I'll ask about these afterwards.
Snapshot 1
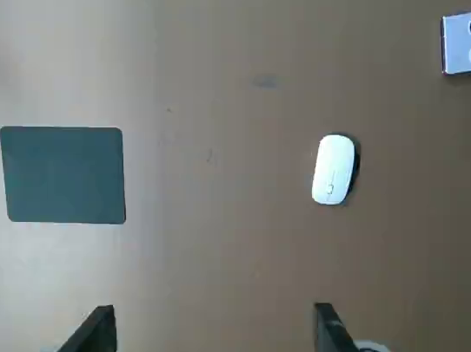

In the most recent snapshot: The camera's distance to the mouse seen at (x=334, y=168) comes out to 52.8 cm.
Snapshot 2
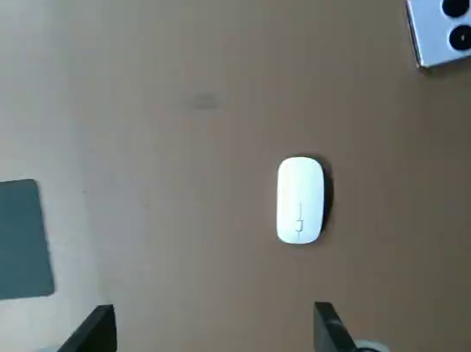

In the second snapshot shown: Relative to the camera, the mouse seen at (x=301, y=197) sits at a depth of 41.7 cm.
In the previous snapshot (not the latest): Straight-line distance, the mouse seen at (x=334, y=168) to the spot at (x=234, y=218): 18.2 cm.
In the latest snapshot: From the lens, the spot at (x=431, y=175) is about 43.1 cm away.
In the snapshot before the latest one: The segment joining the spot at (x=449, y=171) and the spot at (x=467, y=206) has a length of 7.0 cm.
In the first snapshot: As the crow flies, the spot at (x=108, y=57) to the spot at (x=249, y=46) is 22.4 cm.
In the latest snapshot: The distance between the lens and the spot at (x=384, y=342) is 44.7 cm.
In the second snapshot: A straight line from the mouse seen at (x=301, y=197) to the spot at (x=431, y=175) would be 17.4 cm long.
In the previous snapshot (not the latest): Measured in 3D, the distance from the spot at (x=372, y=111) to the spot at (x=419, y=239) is 23.1 cm.
